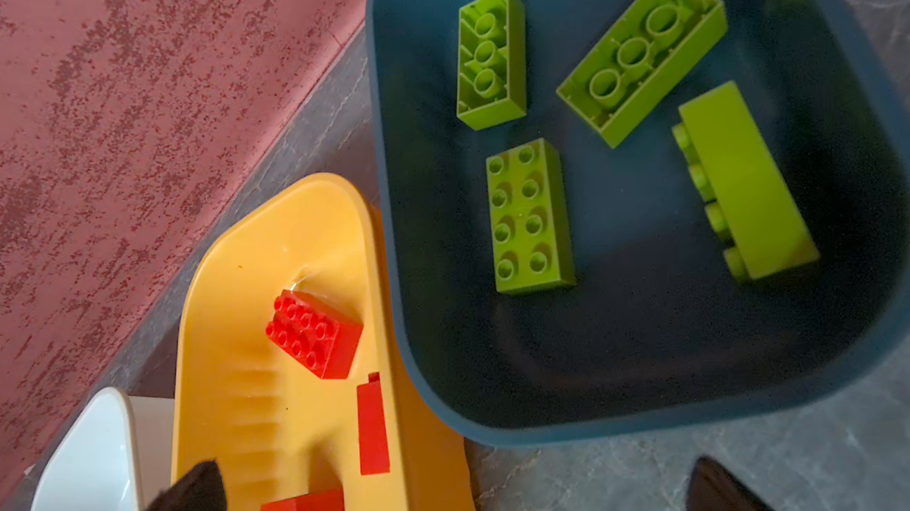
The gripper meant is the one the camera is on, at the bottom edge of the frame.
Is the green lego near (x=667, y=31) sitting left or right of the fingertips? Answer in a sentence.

Relative to my fingers, the green lego near (x=667, y=31) is on my right.

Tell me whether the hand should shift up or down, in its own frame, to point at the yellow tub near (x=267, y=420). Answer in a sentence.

In the tool frame, the vertical direction toward the yellow tub near (x=267, y=420) is down.

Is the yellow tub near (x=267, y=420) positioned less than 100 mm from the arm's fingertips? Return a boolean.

false

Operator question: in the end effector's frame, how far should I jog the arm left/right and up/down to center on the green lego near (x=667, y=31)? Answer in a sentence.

To line the gripper up with the green lego near (x=667, y=31) in its own frame, it should move 97 mm to the right and 66 mm up.

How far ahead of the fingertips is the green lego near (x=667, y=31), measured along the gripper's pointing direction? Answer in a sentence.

The green lego near (x=667, y=31) lies ahead of the gripper tips, along the gripper axis, by 152 mm.

